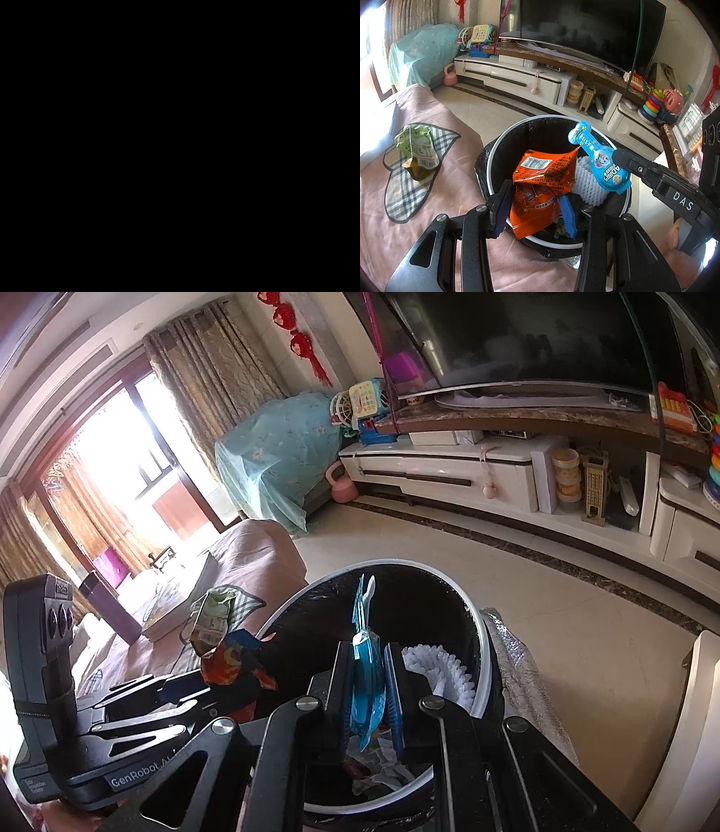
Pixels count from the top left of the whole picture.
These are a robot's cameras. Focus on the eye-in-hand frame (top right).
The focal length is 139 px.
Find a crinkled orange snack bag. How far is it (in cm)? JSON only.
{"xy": [540, 177], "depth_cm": 9.4}
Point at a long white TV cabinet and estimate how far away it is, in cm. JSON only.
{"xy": [517, 79], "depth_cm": 93.8}
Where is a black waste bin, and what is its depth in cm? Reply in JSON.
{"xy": [495, 162], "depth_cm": 17.2}
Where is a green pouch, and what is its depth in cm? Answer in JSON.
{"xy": [416, 148], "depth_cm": 15.6}
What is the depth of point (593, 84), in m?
0.915
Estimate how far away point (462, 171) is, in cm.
16.9
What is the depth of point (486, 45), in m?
0.929
